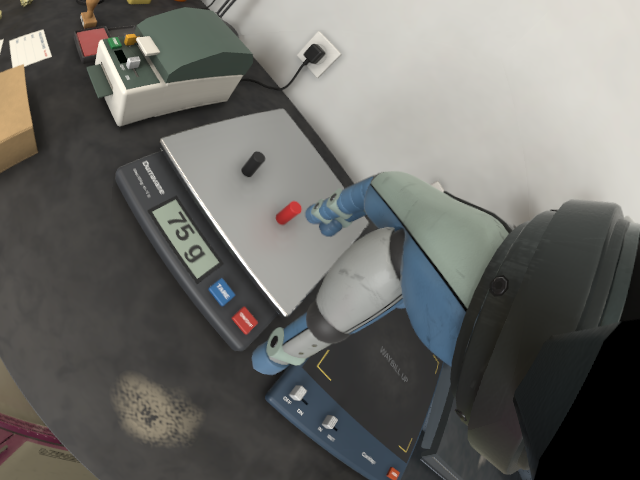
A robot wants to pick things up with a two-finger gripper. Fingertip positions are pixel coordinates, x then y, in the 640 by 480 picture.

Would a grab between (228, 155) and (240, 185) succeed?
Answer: No

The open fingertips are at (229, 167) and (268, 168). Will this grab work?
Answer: Yes

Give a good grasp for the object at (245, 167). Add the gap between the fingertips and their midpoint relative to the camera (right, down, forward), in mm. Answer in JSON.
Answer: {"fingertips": [[237, 160], [261, 176]], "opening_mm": 40, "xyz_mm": [-96, -97, 346]}

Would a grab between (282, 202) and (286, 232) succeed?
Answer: Yes

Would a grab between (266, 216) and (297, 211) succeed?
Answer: Yes

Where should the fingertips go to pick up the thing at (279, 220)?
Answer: [[274, 205], [293, 228]]

